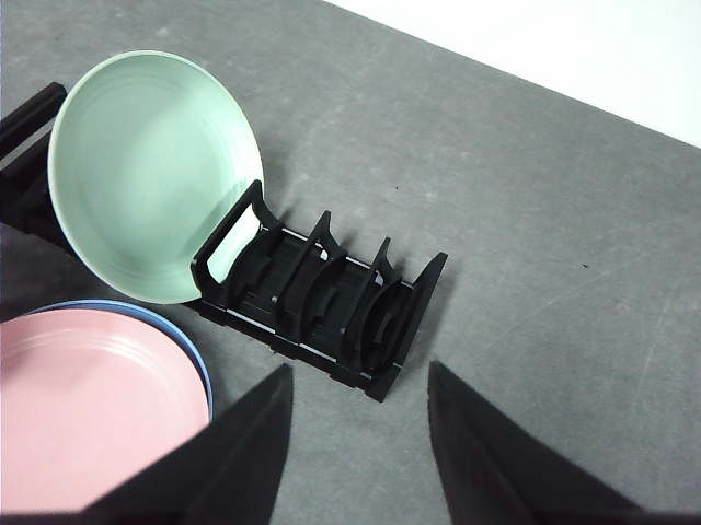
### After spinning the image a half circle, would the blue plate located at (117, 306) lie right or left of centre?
right

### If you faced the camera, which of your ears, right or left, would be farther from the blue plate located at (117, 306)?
left

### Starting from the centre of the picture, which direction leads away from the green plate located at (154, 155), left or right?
right

